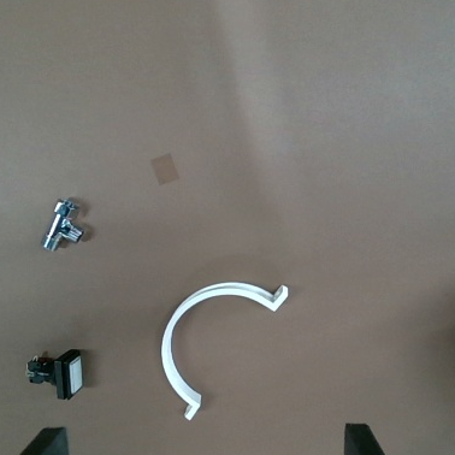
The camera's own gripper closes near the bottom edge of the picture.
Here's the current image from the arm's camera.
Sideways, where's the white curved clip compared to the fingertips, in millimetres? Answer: right by 13
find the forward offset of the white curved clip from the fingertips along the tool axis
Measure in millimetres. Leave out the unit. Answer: 370
